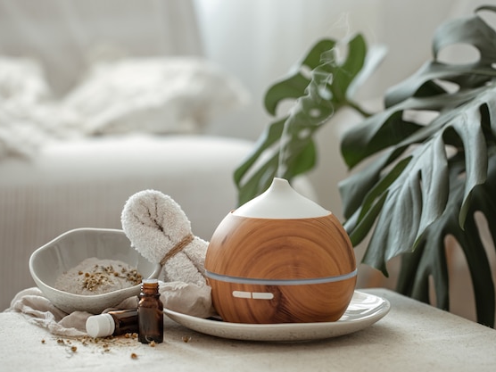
<question>Please tell me how long the white ceramic bowl is.</question>
<answer>About 0.14 meters.</answer>
<question>I'd like to know the width of the wooden essential oil diffuser.</question>
<answer>About 0.14 meters.</answer>
<question>Work out how long the white ceramic tray is.</question>
<answer>About 0.21 meters.</answer>
<question>Find the real distance, not the image one, between the white ceramic bowl near x=75, y=255 and the white linen cloth near x=77, y=319.</question>
<answer>About 0.11 meters.</answer>
